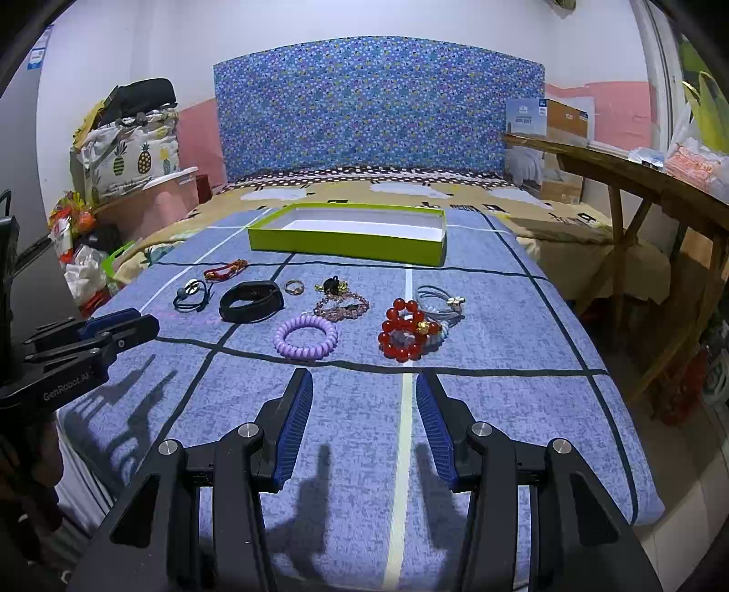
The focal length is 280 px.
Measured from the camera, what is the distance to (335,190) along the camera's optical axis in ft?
3.525

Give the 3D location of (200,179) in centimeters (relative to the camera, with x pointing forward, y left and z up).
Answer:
(126.3, 90.3, 70.5)

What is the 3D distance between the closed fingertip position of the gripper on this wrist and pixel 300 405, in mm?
40

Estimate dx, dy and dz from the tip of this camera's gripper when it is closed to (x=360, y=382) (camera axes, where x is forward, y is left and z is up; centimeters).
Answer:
(5.8, 0.2, -1.6)

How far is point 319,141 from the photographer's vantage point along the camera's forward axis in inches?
53.75

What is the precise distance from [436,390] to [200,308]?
10.50 inches

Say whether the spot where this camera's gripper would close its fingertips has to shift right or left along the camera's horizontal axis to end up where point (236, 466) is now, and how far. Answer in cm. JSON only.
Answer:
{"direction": "left", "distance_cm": 3.4}

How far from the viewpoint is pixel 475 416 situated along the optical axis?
15.9cm

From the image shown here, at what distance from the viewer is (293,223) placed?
49.5 centimetres

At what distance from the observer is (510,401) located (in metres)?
0.165

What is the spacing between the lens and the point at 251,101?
1.206m

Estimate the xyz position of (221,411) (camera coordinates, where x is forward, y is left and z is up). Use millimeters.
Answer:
(161, 94, -71)

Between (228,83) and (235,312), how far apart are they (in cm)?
172.5

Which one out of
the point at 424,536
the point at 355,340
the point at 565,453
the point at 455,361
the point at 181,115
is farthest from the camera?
the point at 181,115

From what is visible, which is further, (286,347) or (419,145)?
(419,145)

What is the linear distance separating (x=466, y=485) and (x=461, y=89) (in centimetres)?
172.4

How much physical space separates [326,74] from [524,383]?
1.654 meters

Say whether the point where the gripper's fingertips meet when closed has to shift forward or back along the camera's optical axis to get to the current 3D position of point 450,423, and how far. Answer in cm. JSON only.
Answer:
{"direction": "back", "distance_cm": 4.9}

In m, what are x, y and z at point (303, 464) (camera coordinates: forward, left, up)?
(0.136, 0.033, -0.088)

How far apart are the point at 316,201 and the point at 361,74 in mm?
930

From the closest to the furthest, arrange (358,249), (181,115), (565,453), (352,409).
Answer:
(565,453)
(352,409)
(358,249)
(181,115)

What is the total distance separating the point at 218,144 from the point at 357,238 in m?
1.597

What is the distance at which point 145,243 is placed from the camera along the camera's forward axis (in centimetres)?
70.6

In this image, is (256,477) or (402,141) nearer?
(256,477)

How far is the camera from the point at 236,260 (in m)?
0.370

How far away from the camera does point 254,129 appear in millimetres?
1308

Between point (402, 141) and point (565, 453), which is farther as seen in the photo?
point (402, 141)
